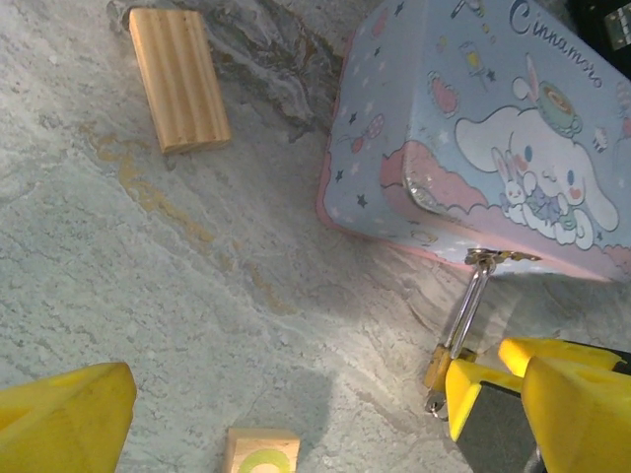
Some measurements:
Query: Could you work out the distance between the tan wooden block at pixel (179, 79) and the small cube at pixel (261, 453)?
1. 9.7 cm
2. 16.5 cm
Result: 2. 16.5 cm
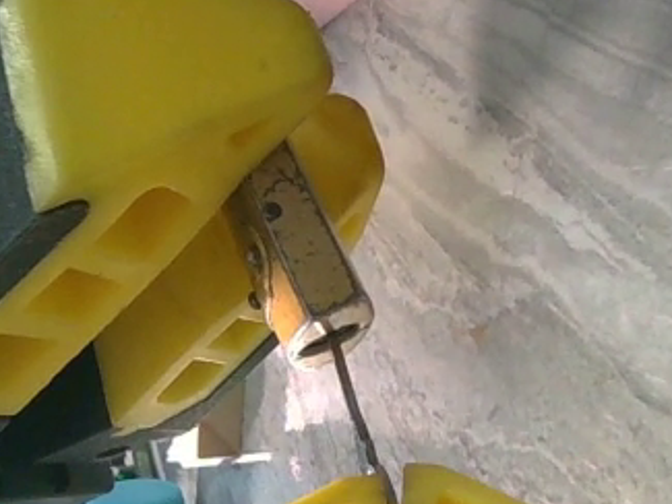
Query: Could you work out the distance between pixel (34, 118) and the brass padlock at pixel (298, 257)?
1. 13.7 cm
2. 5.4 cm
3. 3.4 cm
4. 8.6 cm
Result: 3. 3.4 cm
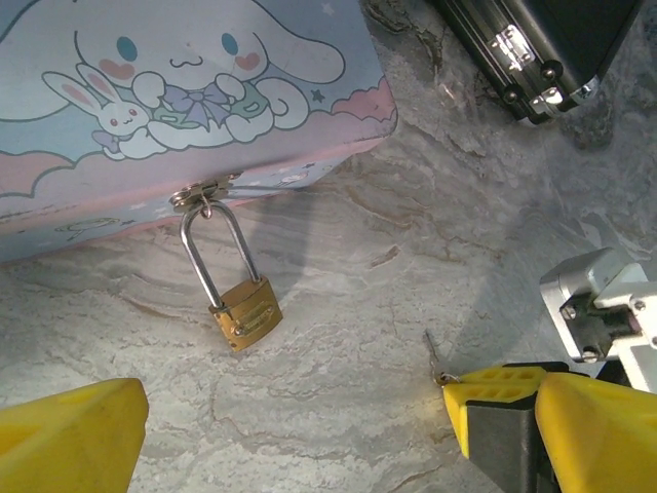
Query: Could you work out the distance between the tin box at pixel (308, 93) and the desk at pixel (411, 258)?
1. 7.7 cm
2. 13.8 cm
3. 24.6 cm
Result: 2. 13.8 cm
